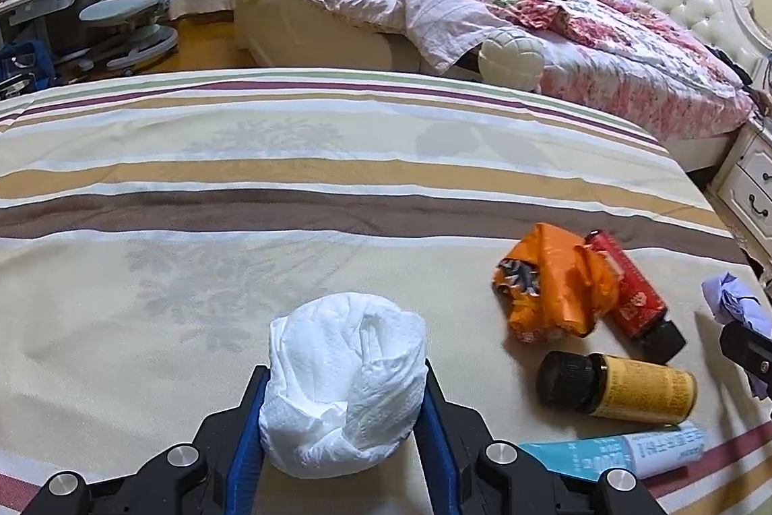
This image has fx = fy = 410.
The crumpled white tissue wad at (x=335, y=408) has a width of 0.038 m.
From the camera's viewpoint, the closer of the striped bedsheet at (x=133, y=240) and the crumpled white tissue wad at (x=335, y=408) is the crumpled white tissue wad.
